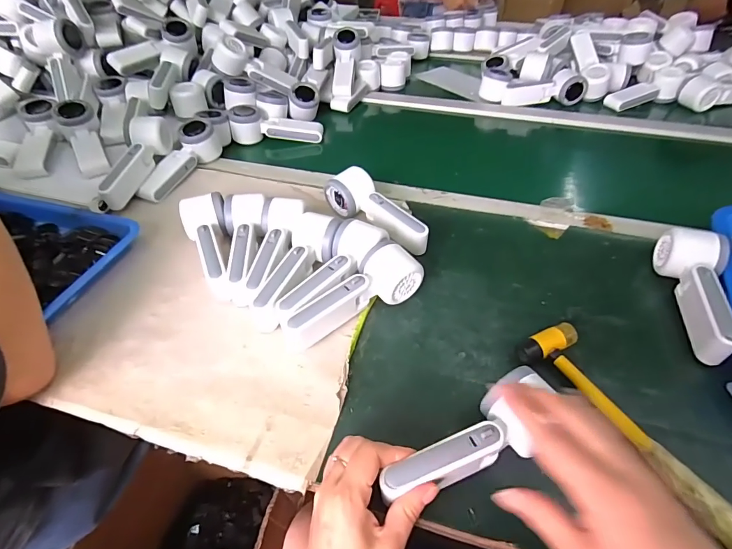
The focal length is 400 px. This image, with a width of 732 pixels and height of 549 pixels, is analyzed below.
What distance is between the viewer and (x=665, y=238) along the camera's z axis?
1.590ft

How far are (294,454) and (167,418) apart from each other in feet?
0.425

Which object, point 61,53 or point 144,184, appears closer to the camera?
point 144,184

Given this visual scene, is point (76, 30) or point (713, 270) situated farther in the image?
point (76, 30)

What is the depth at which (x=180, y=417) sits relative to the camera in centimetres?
38.0

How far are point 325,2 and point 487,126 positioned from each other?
56.7cm

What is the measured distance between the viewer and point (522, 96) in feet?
2.781

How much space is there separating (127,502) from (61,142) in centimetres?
64.1

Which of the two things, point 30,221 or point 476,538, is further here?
point 30,221

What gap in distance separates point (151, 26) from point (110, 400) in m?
0.735

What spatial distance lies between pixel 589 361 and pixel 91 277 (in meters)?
0.575

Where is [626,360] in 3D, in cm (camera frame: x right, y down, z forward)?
(26.9, 8.8, 41.7)

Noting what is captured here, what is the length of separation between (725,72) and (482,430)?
1019mm

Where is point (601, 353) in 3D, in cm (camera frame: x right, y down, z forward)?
(24.7, 8.2, 42.4)

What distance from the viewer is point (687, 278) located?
0.448 meters

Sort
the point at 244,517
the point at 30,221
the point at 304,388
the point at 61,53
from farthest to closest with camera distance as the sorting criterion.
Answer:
the point at 244,517, the point at 61,53, the point at 30,221, the point at 304,388

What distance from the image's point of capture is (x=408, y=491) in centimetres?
29.3

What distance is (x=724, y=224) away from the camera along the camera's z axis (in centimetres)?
48.9

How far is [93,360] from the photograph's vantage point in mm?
423

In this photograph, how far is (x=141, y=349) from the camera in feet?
1.425

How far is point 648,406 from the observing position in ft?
1.250

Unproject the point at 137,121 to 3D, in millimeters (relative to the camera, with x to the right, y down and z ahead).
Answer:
(-353, -236, 624)

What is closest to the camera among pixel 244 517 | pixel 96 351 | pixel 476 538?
pixel 476 538
